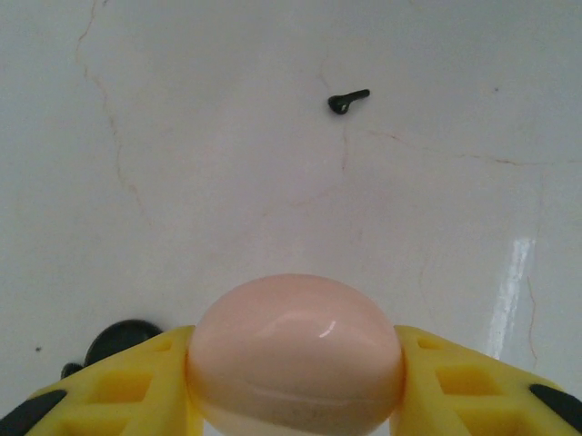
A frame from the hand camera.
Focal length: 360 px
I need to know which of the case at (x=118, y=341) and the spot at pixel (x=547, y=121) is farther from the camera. spot at pixel (x=547, y=121)
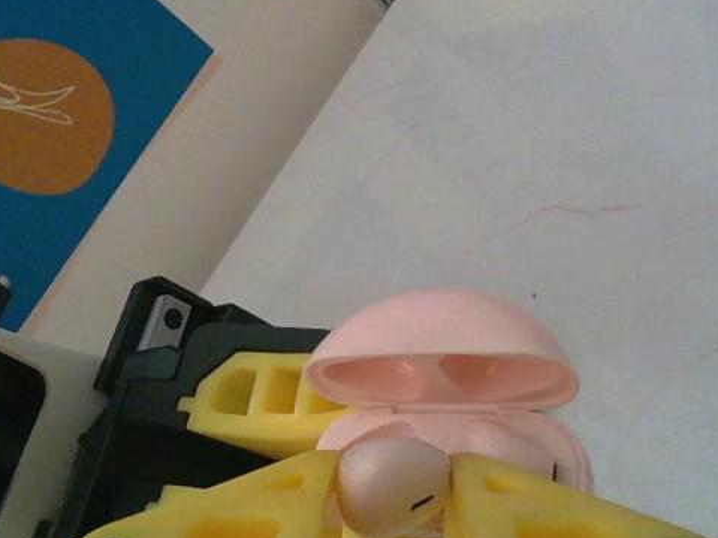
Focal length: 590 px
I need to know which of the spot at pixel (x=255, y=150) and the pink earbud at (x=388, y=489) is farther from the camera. spot at pixel (x=255, y=150)
